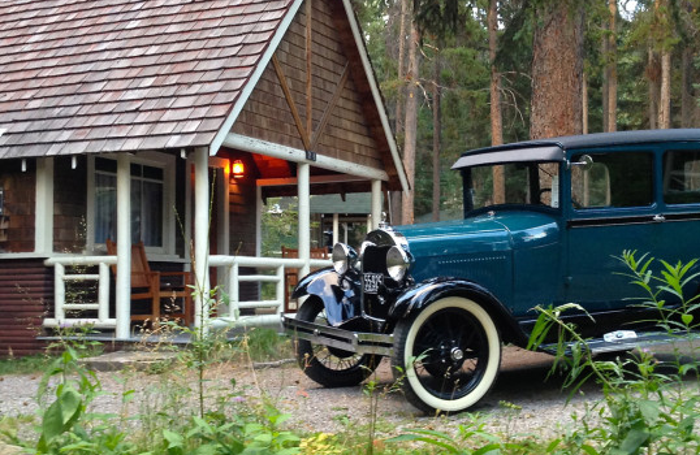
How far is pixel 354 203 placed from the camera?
114 ft

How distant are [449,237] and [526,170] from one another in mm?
1236

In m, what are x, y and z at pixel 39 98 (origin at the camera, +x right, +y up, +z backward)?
(-4.02, 1.68, -11.42)

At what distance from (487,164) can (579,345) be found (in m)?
4.88

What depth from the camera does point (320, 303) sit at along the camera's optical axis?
798cm

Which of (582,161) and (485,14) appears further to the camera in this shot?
(485,14)

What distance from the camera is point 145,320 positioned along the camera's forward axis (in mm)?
10666

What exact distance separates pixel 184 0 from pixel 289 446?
9.69 m

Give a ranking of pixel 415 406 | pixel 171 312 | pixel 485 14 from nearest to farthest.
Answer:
pixel 415 406 < pixel 171 312 < pixel 485 14

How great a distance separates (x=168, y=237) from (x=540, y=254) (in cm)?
756

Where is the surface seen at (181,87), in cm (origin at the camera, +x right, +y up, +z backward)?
(-204, 170, -1071)

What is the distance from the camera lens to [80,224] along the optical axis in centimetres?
1167

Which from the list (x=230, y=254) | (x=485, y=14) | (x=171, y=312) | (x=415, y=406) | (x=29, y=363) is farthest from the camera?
(x=485, y=14)

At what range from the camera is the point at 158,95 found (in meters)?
10.7

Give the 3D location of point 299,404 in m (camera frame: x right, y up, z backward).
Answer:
(-0.37, -1.32, -6.59)

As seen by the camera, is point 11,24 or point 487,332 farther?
point 11,24

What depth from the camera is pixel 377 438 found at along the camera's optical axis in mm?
4480

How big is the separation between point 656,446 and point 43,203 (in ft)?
30.0

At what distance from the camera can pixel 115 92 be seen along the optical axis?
36.2ft

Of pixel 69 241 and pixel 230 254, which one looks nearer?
pixel 69 241

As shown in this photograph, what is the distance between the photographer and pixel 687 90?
95.5ft

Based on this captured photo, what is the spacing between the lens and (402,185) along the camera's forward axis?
1525cm

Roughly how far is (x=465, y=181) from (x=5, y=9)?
9.10 meters
